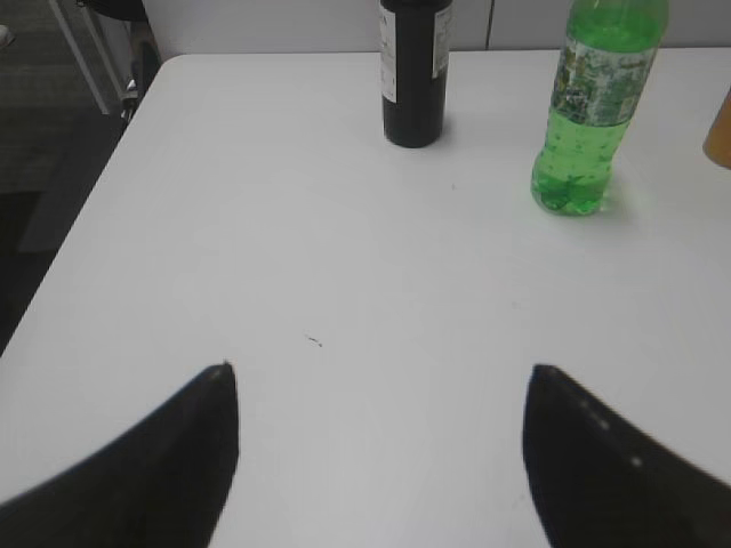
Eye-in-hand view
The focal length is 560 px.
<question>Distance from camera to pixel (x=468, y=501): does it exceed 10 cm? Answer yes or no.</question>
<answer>yes</answer>
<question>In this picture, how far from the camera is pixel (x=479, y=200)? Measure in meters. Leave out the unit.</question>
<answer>0.476</answer>
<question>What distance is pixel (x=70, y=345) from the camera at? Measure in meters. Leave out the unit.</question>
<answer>0.374</answer>
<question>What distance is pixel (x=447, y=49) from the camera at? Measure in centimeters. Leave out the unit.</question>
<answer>46.7</answer>
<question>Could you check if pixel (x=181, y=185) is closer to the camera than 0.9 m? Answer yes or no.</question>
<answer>yes</answer>
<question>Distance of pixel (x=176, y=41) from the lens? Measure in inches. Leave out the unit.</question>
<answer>25.1</answer>
